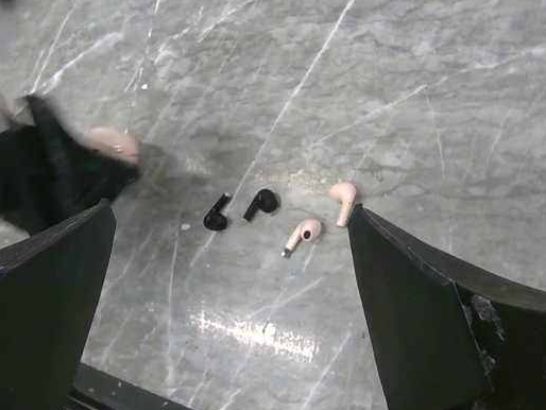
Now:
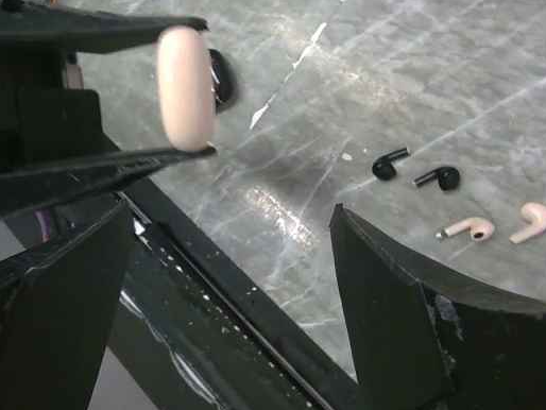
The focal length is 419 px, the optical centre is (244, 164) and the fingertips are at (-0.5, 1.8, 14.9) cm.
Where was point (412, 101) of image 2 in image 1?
[214, 153]
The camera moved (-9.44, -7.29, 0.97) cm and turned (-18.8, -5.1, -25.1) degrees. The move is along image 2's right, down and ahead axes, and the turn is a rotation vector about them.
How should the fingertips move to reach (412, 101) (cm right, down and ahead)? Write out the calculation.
Same point in image 1: (214, 153)
Lens distortion: small
Corrected for the turn = (214, 153) rotated by (18.8, 5.1, 25.1) degrees = (289, 9)
Parallax in x = 289 - 412 = -123 px
Pixels from centre = 289 - 244 = 45 px
Depth = (focal length * move right - pixels from centre * move ahead) / parallax = (419 * (-9.44) - 45 * 0.97) / (-123) = (-3955.36 - 43.65) / (-123) = -3999.01 / (-123) = 32.5 cm
Right of the camera = (x - centre x) * depth / focal length = (412 - 244) * 32.5 / 419 = 13.0 cm
Down from the camera = (y - centre y) * depth / focal length = (101 - 164) * 32.5 / 419 = -4.9 cm
Offset = (right, down, depth) - fingertips = (13.0, -4.9, 32.5) - (-0.5, 1.8, 14.9) = (13.5, -6.7, 17.6) cm
Between the fingers? no
